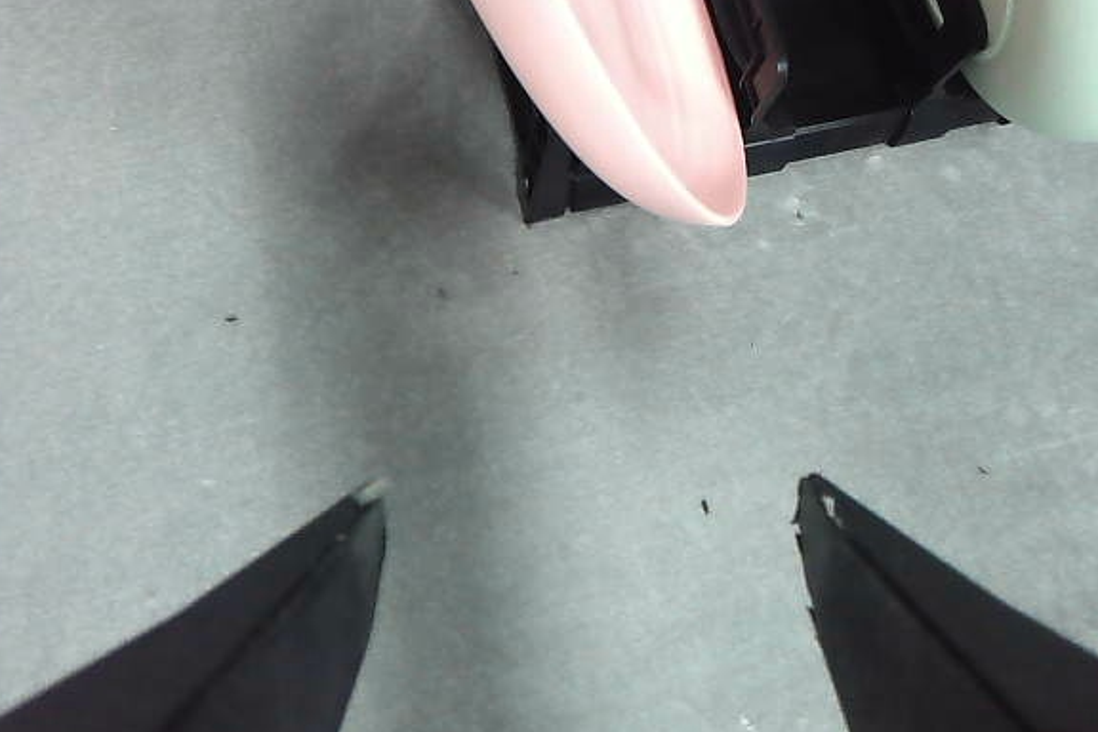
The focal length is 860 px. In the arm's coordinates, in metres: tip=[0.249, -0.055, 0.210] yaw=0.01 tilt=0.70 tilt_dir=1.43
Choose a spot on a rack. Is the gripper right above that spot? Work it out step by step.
Rack: at (818, 12)
Spot straight below the gripper: (528, 561)
Error right in the image ≈ 0.116 m
Error up in the image ≈ 0.222 m
Image right, in the arm's axes = (cos(yaw), sin(yaw)) = (cos(0.01), sin(0.01)) = (1.000, 0.010)
Image up, in the arm's axes = (-sin(yaw), cos(yaw)) = (-0.010, 1.000)
Move = error right × image right + error up × image up = 0.116 × (1.000, 0.010) + 0.222 × (-0.010, 1.000) = (0.114, 0.223) m
New position = tip + move = (0.249, -0.055) + (0.114, 0.223) = (0.363, 0.168) m
Distance to move = √(0.114² + 0.223²) = 0.250 m
Lined up (within 0.02 m)? 0.250 ≥ 0.02, so no
